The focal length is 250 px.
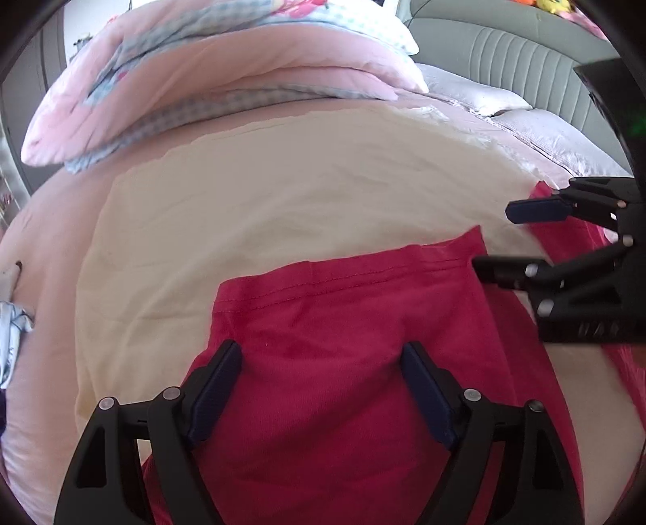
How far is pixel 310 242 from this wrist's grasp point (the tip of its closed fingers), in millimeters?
58

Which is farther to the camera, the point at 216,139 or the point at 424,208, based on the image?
the point at 216,139

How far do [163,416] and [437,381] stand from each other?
0.092m

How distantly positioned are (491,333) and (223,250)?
162mm

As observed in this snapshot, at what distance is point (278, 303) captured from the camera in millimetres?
122

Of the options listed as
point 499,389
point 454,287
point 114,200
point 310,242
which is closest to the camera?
point 499,389

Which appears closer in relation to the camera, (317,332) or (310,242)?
(317,332)

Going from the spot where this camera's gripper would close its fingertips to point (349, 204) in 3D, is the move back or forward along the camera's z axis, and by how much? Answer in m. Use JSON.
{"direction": "forward", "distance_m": 0.046}

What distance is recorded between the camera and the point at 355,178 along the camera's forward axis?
0.200 metres

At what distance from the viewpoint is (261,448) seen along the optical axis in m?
0.077

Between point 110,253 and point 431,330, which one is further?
point 110,253

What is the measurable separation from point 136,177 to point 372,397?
366 mm

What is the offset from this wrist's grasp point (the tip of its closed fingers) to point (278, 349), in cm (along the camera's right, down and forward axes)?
(-1.8, 0.0, -2.3)

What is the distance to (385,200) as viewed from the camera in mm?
178

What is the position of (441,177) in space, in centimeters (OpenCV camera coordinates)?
(11.6, -9.2, 20.4)

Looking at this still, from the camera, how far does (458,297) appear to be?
11.7 cm

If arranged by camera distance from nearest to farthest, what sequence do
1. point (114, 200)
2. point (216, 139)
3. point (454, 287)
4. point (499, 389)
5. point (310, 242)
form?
1. point (499, 389)
2. point (454, 287)
3. point (310, 242)
4. point (114, 200)
5. point (216, 139)

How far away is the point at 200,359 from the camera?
101 mm

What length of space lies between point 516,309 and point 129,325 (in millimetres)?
231

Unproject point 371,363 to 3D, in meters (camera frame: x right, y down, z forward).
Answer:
(0.022, 0.037, 0.098)

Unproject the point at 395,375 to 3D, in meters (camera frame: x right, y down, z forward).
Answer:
(0.033, 0.044, 0.098)

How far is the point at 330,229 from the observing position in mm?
159

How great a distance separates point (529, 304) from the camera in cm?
11.4

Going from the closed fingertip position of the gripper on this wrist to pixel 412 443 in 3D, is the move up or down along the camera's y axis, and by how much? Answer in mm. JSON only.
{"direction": "down", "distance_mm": 33}

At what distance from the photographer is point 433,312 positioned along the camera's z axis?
113 mm

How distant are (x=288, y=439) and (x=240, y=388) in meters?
0.031

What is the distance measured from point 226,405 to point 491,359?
0.123 metres
